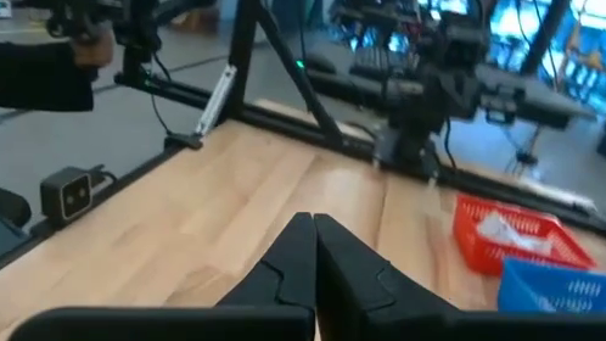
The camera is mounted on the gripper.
Judging by eye, point [183, 162] is 59.7 cm from the camera.
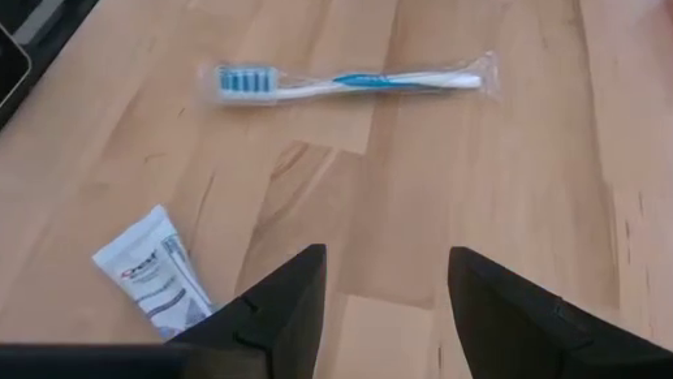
Judging by eye, point [538, 318] is 6.6 cm from the camera.
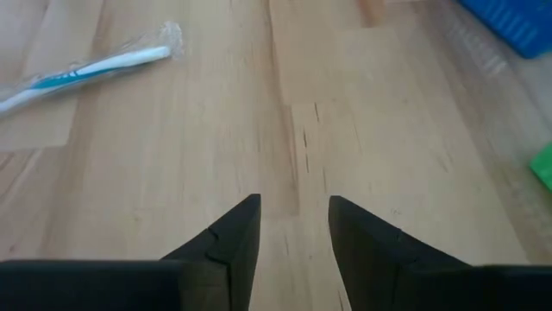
Judging by eye, point [160, 121] is 18.0 cm from the camera.
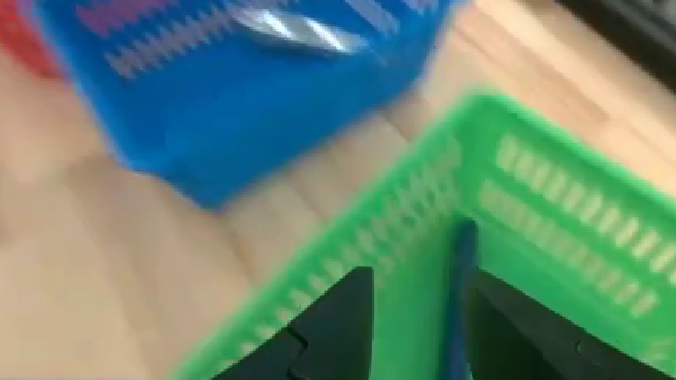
Judging by eye, point [41, 77] is 27.1 cm from the camera.
